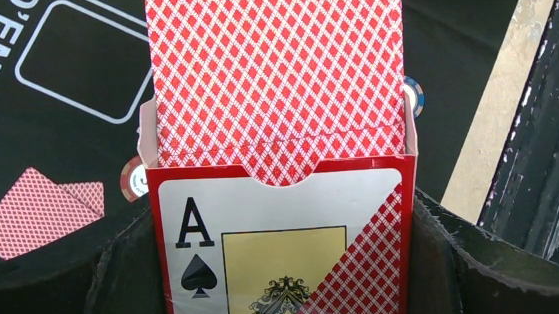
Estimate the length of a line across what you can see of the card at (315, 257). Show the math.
True size ≈ 5.8 cm
Edge pixels: (166, 266), (398, 253)
Size in pixels = √((398 − 166)² + (266 − 253)²) = 232 px
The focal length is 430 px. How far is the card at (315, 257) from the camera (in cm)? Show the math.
Depth = focal length × true size / size in pixels = 430 × 5.8 / 232 = 10.8 cm
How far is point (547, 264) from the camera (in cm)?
7.8
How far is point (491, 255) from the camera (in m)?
0.082
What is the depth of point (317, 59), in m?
0.110
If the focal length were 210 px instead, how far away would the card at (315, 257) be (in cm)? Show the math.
Depth = focal length × true size / size in pixels = 210 × 5.8 / 232 = 5.2 cm
